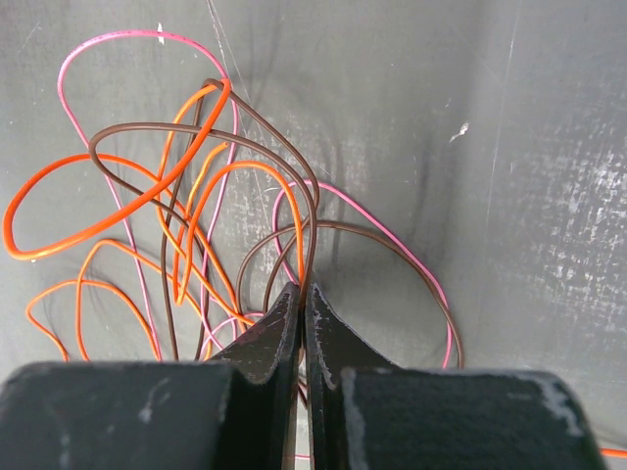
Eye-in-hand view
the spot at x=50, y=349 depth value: 25 centimeters.
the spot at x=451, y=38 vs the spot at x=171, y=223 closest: The spot at x=451, y=38.
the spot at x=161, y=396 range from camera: 3 centimeters.
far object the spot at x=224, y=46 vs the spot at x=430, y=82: The spot at x=224, y=46.
